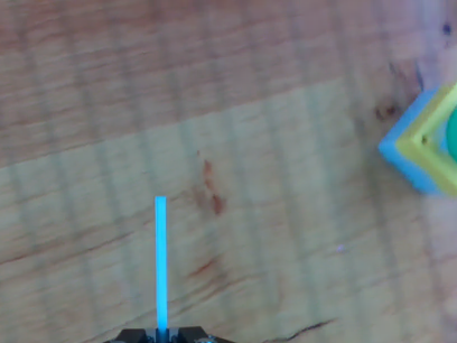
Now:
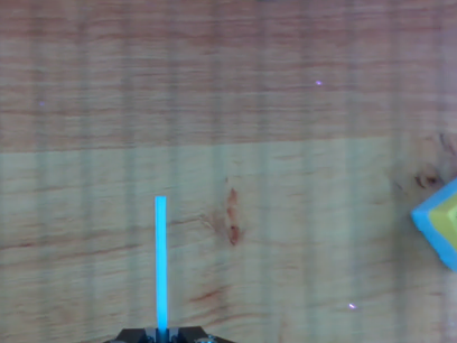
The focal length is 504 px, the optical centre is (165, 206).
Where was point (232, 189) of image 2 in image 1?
[205, 161]
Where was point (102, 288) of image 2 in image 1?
[101, 283]
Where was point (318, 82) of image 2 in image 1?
[264, 38]
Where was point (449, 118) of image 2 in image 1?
[394, 45]
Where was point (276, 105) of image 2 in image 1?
[230, 71]
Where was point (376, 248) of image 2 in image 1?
[352, 186]
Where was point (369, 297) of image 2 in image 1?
[355, 235]
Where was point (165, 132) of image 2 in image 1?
[128, 119]
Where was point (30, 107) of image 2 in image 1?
out of view
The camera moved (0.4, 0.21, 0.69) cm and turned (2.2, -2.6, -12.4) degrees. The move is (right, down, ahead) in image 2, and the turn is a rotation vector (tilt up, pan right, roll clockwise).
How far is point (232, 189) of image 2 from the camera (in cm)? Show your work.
Same point in image 1: (205, 161)
Lens distortion: small
Corrected for the turn = (205, 161) rotated by (-2.2, 2.6, 12.4) degrees = (235, 192)
Parallax in x = 235 - 232 = 3 px, too small to triangulate
Estimated depth ≈ 46.0 cm
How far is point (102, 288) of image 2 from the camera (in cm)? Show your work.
Same point in image 1: (101, 283)
Lens distortion: small
Corrected for the turn = (101, 283) rotated by (-2.2, 2.6, 12.4) degrees = (107, 289)
Parallax in x = 107 - 102 = 5 px, too small to triangulate
Estimated depth ≈ 46.1 cm
